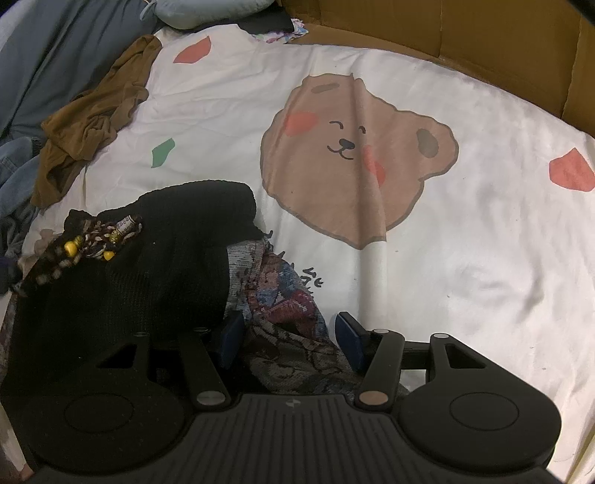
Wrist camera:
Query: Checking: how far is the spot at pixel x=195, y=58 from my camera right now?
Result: Approx. 14.7 in.
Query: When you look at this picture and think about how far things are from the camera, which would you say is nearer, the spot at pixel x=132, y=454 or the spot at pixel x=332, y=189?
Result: The spot at pixel x=132, y=454.
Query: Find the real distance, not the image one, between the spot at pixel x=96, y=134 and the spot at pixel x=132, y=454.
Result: Approx. 19.2 in.
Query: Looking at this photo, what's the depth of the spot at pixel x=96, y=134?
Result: Approx. 13.3 in.
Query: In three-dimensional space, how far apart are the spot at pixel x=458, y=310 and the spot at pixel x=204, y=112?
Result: Approx. 14.3 in.
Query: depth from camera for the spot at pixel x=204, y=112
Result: Approx. 12.8 in.
